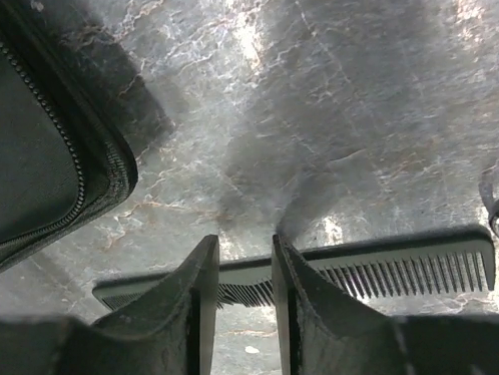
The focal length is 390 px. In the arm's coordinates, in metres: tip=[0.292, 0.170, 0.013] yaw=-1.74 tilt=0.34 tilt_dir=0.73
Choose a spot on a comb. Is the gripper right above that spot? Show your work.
Comb: at (439, 265)
Where the gripper would land: (249, 235)
Error right in the picture ≈ 0.069 m
Error up in the picture ≈ 0.003 m
Picture right, in the arm's axes = (cos(yaw), sin(yaw)) = (cos(-1.74), sin(-1.74)) = (-0.168, -0.986)
Picture up, in the arm's axes = (-sin(yaw), cos(yaw)) = (0.986, -0.168)
Move = error right × picture right + error up × picture up = 0.069 × (-0.168, -0.986) + 0.003 × (0.986, -0.168) = (-0.009, -0.069) m
Goal = tip + move = (0.292, 0.170) + (-0.009, -0.069) = (0.283, 0.101) m
Length of the move = √((-0.009)² + (-0.069)²) = 0.070 m
Lined up (within 0.02 m)? 0.070 ≥ 0.02, so no
